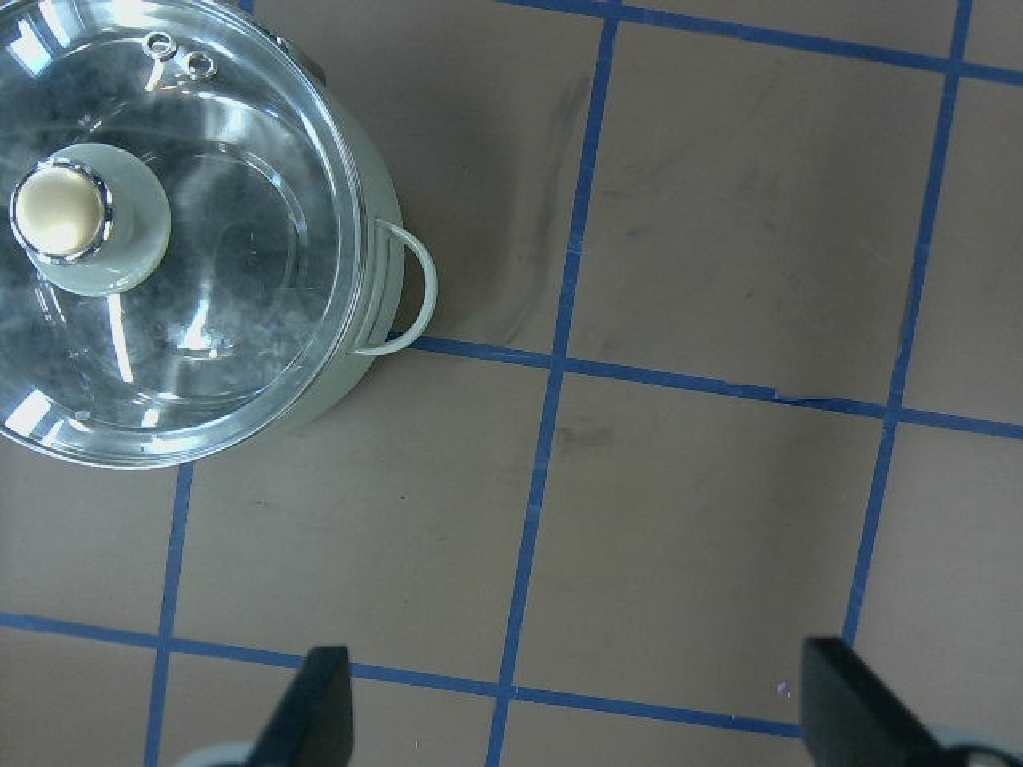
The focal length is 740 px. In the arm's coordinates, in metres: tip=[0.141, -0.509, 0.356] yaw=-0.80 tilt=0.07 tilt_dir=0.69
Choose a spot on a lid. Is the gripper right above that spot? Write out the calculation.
Lid: at (183, 240)
Where the gripper would land: (531, 453)
Error right in the image ~ -0.184 m
Error up in the image ~ 0.130 m
Image right, in the arm's axes = (cos(yaw), sin(yaw)) = (cos(-0.80), sin(-0.80)) = (0.697, -0.717)
Image up, in the arm's axes = (-sin(yaw), cos(yaw)) = (0.717, 0.697)
Move = error right * image right + error up * image up = -0.184 * (0.697, -0.717) + 0.130 * (0.717, 0.697) = (-0.035, 0.223) m
New position = tip + move = (0.141, -0.509) + (-0.035, 0.223) = (0.106, -0.286) m
Length of the move = sqrt((-0.035)**2 + 0.223**2) = 0.226 m
Lined up (within 0.02 m)? 0.226 >= 0.02, so no
